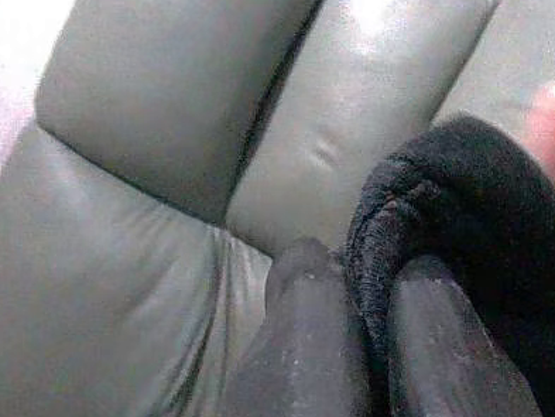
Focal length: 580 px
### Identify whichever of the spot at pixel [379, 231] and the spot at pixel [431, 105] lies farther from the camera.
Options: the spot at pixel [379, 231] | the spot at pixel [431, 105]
the spot at pixel [431, 105]

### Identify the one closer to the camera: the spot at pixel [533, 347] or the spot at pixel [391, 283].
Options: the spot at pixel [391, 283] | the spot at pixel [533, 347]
the spot at pixel [391, 283]

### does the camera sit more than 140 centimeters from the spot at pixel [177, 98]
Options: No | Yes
No

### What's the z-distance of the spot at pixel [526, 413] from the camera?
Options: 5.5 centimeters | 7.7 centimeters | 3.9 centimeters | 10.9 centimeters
5.5 centimeters

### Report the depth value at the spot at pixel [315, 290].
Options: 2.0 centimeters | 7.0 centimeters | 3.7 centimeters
7.0 centimeters

